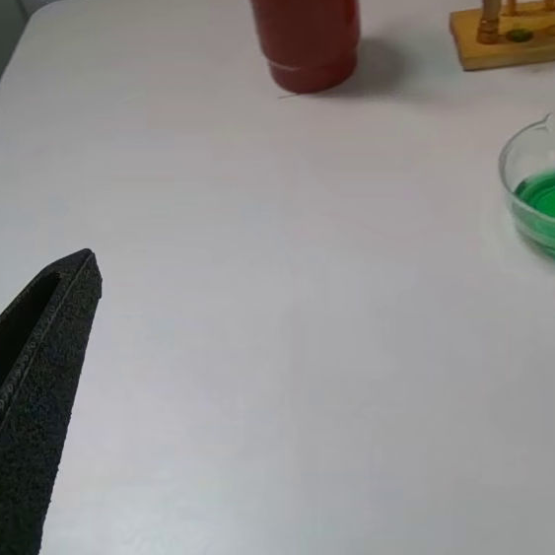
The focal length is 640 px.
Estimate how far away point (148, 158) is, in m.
0.462
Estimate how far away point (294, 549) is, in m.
0.281
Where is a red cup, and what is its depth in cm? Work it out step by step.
Location: (303, 2)
Endpoints: (255, 17), (358, 14)
Size in the image = √((358 − 255)² + (17 − 14)²) = 103 px
True size ≈ 7.3 cm
Depth = focal length × true size ÷ size in the image = 640 × 7.3 ÷ 103 = 45.4 cm
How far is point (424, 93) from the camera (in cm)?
46.5
